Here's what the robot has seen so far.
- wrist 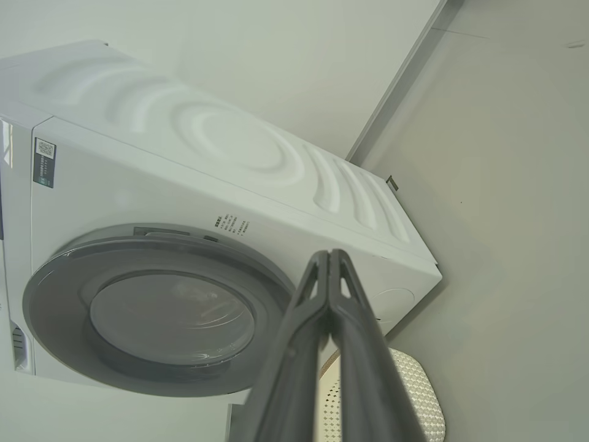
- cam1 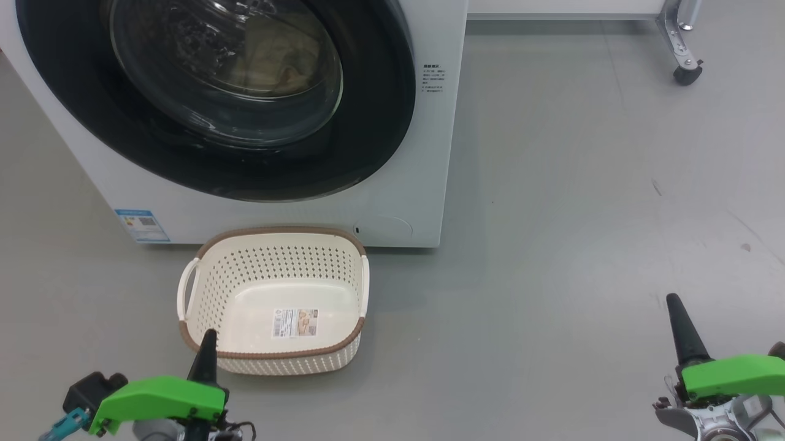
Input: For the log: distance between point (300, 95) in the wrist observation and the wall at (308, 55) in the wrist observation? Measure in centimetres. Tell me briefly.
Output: Approximately 11.1 cm.
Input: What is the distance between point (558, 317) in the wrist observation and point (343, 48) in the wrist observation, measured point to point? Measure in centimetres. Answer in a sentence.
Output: It's about 83.2 cm.
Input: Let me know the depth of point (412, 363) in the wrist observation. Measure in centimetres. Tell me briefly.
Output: 51.8 cm.
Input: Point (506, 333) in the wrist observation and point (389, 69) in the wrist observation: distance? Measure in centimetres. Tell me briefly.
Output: Around 79.0 cm.
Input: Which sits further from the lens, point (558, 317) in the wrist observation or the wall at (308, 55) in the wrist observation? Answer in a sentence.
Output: The wall at (308, 55) in the wrist observation lies farther out.
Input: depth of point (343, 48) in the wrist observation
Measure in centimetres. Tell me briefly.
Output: Somewhere near 86.6 cm.
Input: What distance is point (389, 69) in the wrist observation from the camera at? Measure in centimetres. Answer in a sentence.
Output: It's roughly 90.1 cm from the lens.
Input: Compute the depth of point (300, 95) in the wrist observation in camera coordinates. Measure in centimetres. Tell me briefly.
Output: Roughly 91.7 cm.
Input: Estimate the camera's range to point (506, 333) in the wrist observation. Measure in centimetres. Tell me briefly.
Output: Approximately 44.8 cm.
